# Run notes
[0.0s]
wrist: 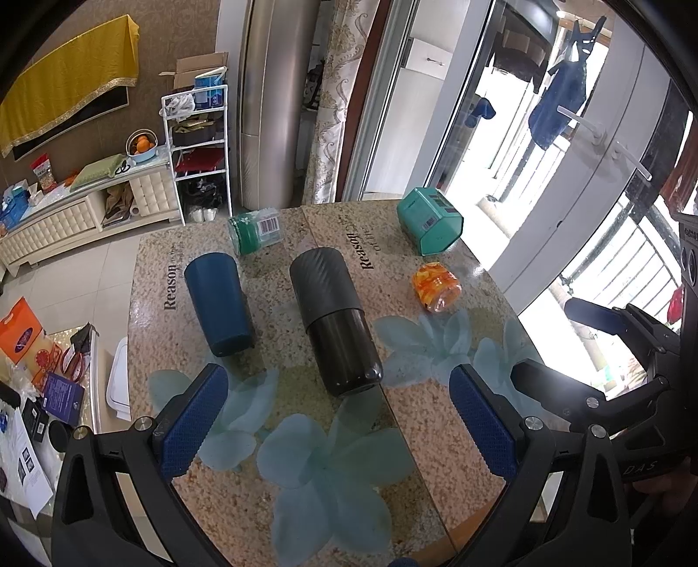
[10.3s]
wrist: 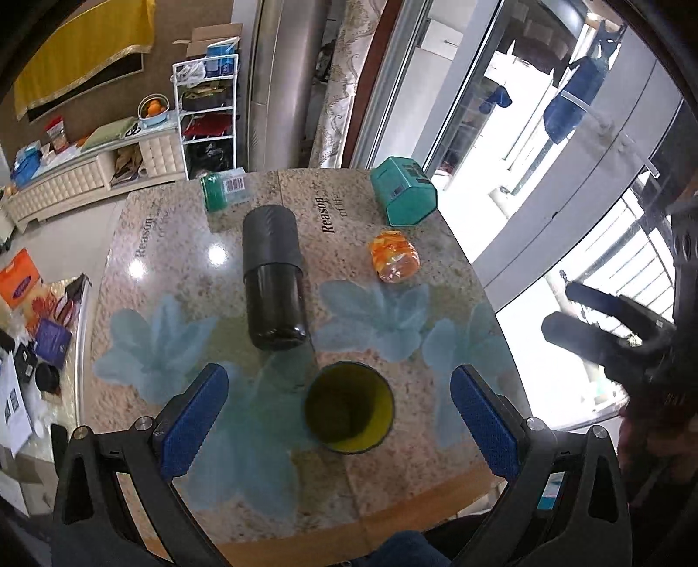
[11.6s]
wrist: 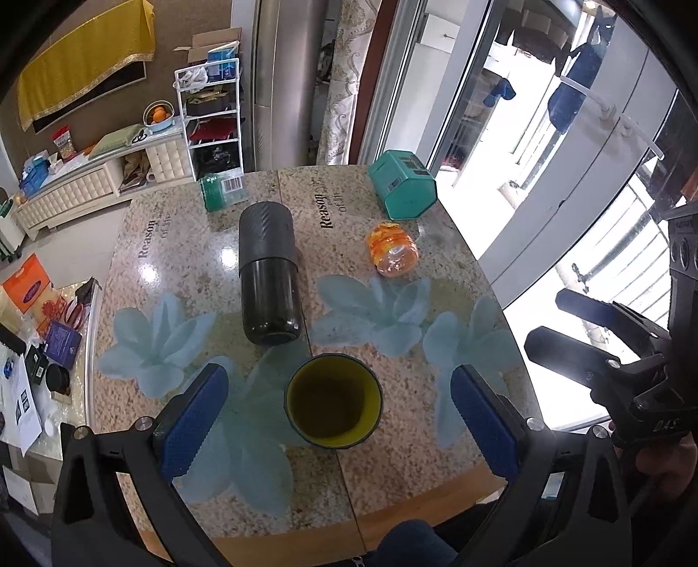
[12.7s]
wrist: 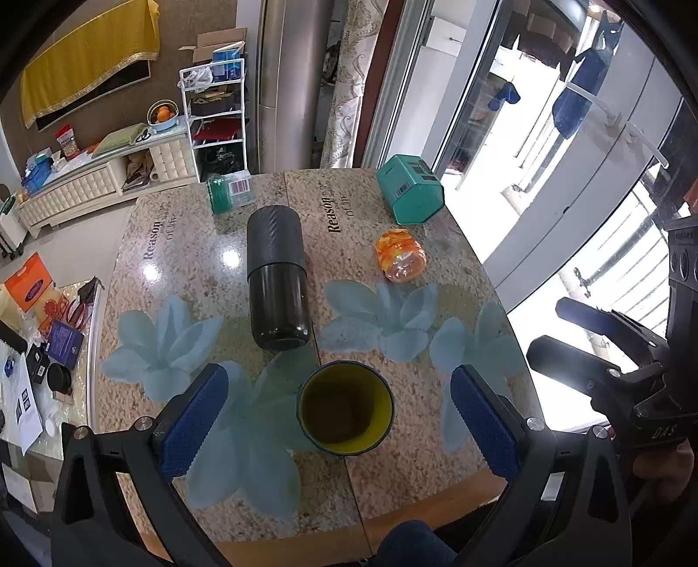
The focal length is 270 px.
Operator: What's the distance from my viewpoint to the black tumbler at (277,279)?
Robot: 29.2 centimeters
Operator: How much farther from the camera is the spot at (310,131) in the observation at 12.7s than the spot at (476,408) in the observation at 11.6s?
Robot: 127.6 centimeters
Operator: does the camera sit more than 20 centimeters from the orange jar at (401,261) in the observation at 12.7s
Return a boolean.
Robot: true
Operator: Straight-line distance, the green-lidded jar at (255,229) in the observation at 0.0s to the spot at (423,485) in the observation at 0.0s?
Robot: 41.8 centimeters
